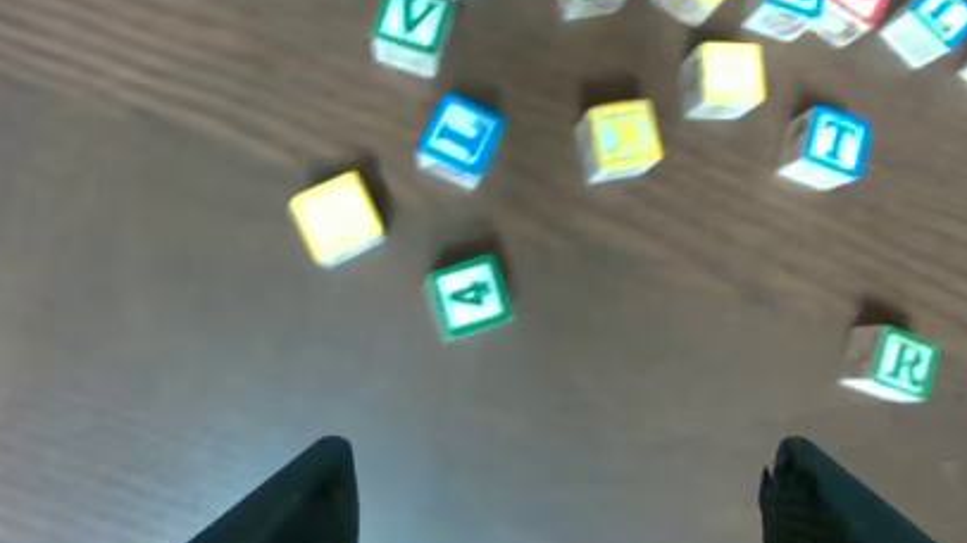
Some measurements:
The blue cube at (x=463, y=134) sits 34.5 cm from the camera.
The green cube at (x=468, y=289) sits 33.4 cm from the camera.
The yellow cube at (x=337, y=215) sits 32.9 cm from the camera.
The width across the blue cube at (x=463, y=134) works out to 3.2 cm.
